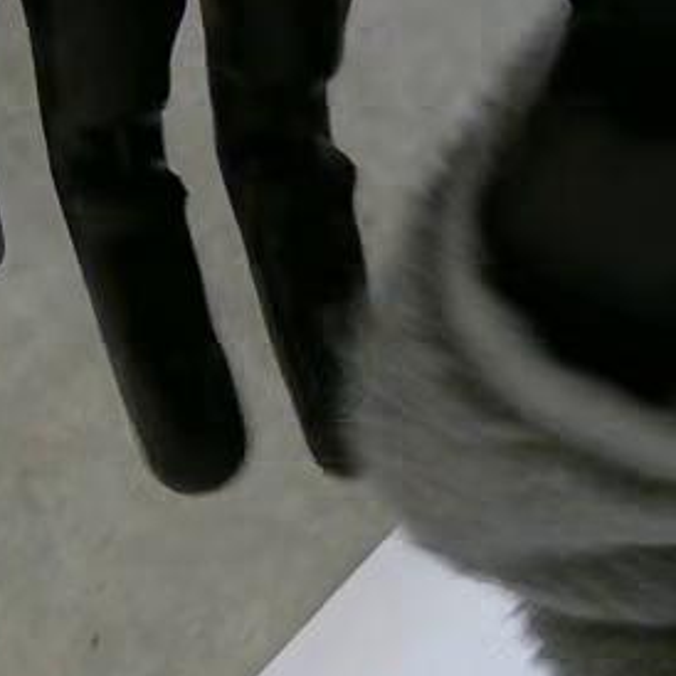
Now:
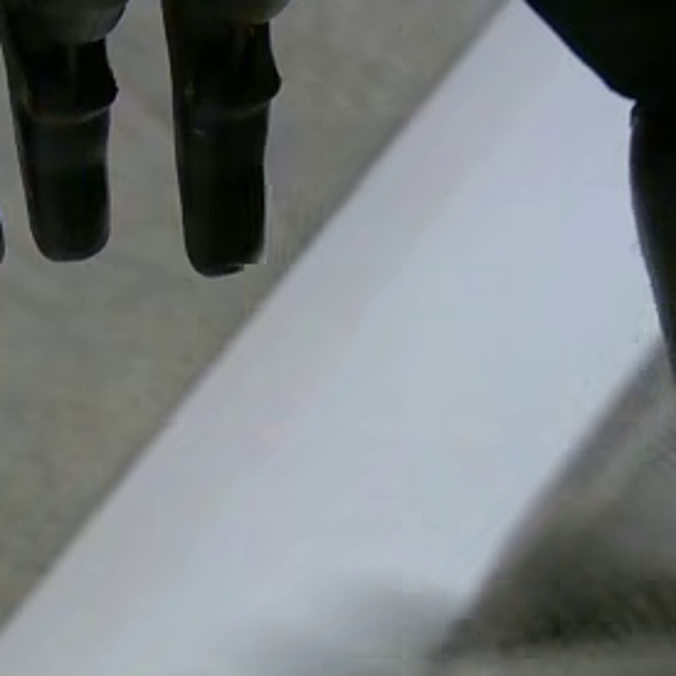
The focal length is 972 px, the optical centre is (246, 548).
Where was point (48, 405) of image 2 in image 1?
[176, 635]
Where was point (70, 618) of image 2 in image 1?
out of view
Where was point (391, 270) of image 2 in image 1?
[457, 574]
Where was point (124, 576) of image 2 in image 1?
out of view
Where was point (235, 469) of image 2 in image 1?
out of view
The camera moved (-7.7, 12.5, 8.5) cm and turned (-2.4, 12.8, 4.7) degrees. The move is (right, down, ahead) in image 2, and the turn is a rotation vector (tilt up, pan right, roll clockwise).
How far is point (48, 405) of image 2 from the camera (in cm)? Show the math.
In image 1: (176, 635)
Lens distortion: small
With the camera's turn undone = (176, 635) rotated by (2.4, -12.8, -4.7) degrees = (-43, 612)
Disparity in y = 612 − 405 = 207 px
Pixels from centre = 612 − 548 = 64 px
Depth = (focal length × move down − pixels from centre × move ahead) / disparity = (972 × 12.5 − 64 × 8.5) / 207 = (12150 − 544) / 207 = 11606 / 207 = 56.1 cm
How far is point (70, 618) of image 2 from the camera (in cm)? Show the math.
In image 1: out of view, so can't triangulate
Depth by eye ≈ 48.2 cm
